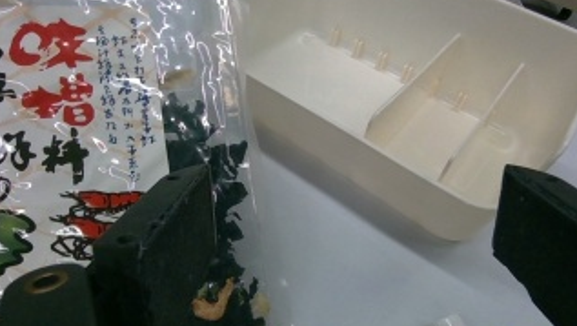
### What is the depth value of the spot at x=144, y=146? A rough figure will do.
18 cm

### How far off is the spot at x=304, y=39 from whoever took this picture? A rough figure will do.
36 cm

### From this vantage point, how far off is the spot at x=523, y=93? A rough figure will do.
27 cm

### Give the 3D distance separating the spot at x=523, y=93 and the spot at x=197, y=71. A rough figure will do.
22 cm

### How much farther from the camera is the spot at x=516, y=31 than the spot at x=197, y=71? A rough figure will do.
6 cm

### Quick check: how far is the spot at x=144, y=146 from the spot at x=304, y=39? A rough figure will do.
23 cm

### quick q: the spot at x=508, y=252 under 20 cm from the cam? (Y/N)
Y

### Give me the direct distance from the spot at x=516, y=31 to the spot at x=508, y=252. A rough figure will do.
22 cm

